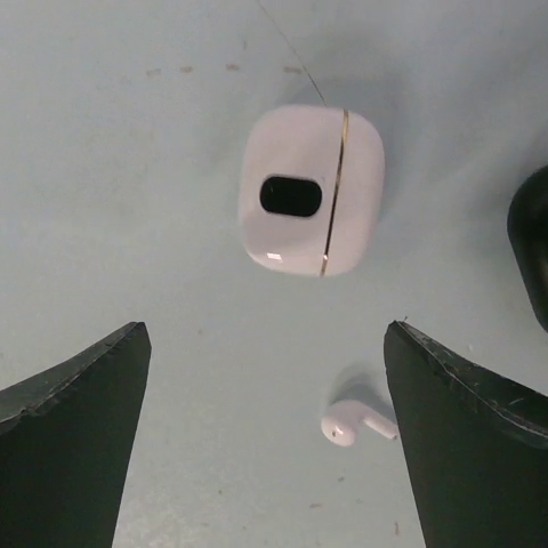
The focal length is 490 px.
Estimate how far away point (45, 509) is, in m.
0.081
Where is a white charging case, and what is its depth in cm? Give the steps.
Location: (309, 191)
Opposite edges: (301, 274), (320, 106)
Size in the image = sqrt((320 - 301)**2 + (274 - 106)**2) = 169 px
Physical size ~ 5.2 cm
Distance = focal length * physical size / size in the image = 490 * 5.2 / 169 = 15.1 cm
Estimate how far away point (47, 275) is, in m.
0.187
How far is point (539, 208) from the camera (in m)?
0.153
